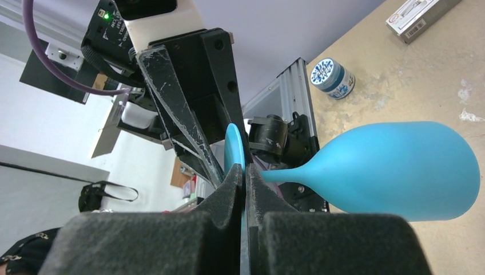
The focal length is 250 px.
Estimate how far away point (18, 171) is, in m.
2.173
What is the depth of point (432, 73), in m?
0.397
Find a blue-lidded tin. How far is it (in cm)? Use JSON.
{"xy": [330, 77], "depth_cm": 49.3}
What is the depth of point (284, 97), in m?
0.709
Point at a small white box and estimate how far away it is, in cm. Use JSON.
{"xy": [420, 12], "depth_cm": 41.1}
